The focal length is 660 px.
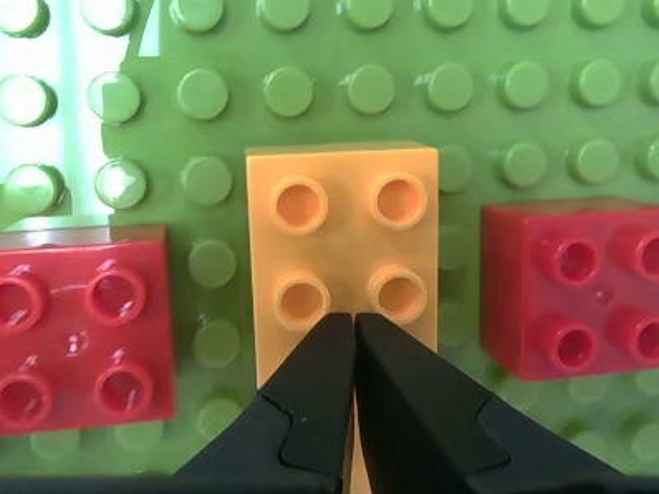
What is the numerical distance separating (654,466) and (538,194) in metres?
0.075

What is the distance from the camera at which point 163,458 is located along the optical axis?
0.139 metres

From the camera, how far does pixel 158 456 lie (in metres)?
0.139

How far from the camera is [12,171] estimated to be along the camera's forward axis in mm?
121

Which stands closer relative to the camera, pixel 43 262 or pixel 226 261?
pixel 43 262

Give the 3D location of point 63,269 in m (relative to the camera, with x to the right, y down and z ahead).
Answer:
(-0.045, 0.004, 0.109)

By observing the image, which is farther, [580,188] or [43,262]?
[580,188]

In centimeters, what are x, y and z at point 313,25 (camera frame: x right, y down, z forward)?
(-0.3, -4.4, 12.7)

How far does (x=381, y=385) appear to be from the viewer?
0.085 meters

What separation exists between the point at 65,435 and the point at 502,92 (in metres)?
0.114

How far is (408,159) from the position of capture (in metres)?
0.113

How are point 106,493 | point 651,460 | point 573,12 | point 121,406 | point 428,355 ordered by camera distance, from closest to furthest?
point 106,493, point 428,355, point 121,406, point 573,12, point 651,460

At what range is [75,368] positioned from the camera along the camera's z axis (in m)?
0.112

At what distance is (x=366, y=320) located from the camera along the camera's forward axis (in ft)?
0.337

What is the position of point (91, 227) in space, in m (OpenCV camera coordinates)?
(-0.046, -0.004, 0.125)

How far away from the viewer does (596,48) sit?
139mm

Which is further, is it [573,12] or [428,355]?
[573,12]

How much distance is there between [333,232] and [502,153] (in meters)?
0.047

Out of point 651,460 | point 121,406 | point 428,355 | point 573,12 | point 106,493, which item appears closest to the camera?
point 106,493

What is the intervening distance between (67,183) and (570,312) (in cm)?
10.2

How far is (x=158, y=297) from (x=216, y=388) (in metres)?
0.034

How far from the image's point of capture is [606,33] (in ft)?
0.454
